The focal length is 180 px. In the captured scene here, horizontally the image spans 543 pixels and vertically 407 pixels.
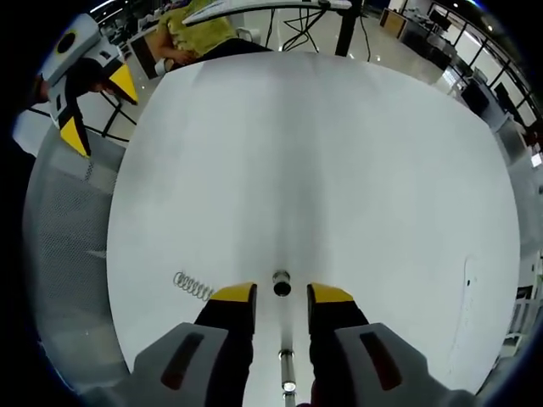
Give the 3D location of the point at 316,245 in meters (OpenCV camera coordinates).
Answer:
(0.038, 0.039, 0.177)

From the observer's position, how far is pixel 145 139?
8.59 inches

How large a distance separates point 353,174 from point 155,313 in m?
0.296

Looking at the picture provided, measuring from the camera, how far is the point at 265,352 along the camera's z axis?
14.5 cm

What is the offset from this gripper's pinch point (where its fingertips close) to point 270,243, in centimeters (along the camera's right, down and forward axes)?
(-1.3, -2.5, 5.2)

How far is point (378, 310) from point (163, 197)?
29.0 cm

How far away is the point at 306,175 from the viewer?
0.197 meters

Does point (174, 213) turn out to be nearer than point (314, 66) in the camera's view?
Yes

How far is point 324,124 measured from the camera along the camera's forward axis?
0.218 m

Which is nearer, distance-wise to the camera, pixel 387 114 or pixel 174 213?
pixel 174 213

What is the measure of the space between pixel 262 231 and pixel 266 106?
0.174 metres

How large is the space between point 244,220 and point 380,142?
0.208m

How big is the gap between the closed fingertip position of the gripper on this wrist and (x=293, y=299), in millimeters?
49

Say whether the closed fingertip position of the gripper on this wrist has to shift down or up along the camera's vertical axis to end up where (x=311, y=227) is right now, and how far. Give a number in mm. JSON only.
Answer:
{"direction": "up", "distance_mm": 40}

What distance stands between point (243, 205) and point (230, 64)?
29.9cm

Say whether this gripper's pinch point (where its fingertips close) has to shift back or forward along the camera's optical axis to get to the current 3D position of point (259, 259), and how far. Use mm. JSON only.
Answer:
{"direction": "forward", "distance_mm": 48}

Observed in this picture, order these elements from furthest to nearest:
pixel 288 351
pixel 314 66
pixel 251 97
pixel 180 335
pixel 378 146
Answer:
pixel 314 66
pixel 251 97
pixel 378 146
pixel 288 351
pixel 180 335

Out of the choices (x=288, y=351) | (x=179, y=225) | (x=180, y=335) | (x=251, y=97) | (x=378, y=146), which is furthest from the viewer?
(x=251, y=97)

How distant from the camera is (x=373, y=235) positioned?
17.9cm

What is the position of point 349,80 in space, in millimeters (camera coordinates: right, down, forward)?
(130, -234, 252)

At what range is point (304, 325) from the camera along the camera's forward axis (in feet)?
0.507

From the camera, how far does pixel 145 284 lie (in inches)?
6.34

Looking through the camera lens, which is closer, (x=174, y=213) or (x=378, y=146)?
(x=174, y=213)

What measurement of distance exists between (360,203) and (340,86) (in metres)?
0.208

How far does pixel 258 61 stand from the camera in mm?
267

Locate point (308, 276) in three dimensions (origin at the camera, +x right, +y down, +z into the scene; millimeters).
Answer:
(29, 70, 169)

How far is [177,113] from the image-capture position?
230mm
